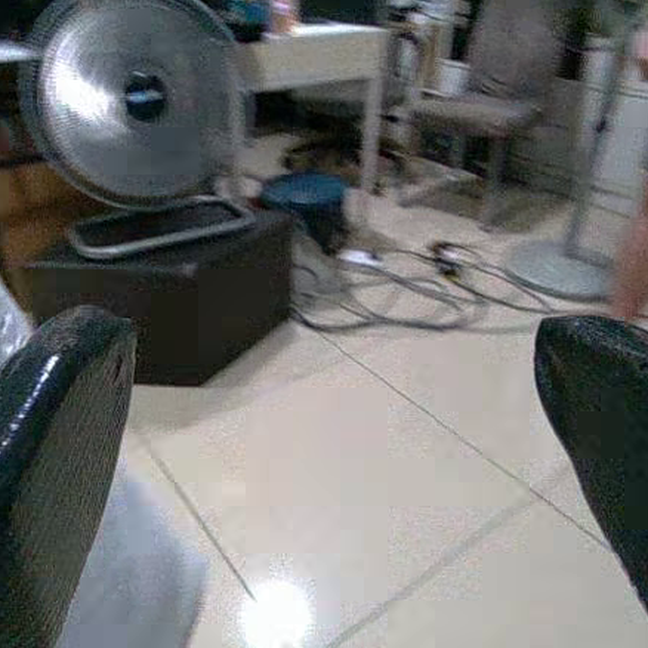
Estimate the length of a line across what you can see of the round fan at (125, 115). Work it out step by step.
Physical size ≈ 40.7 cm
Endpoints: (32, 136), (240, 90)
Apparent size = √((240 − 32)² + (136 − 90)²) = 213 px
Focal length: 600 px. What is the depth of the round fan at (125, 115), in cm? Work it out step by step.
Depth = focal length × physical size ÷ apparent size = 600 × 40.7 ÷ 213 = 114.6 cm
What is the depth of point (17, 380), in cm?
6.9
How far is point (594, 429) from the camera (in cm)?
8.6
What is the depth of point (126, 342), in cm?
9.9
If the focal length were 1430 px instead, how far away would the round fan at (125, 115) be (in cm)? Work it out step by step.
Depth = focal length × physical size ÷ apparent size = 1430 × 40.7 ÷ 213 = 273.2 cm
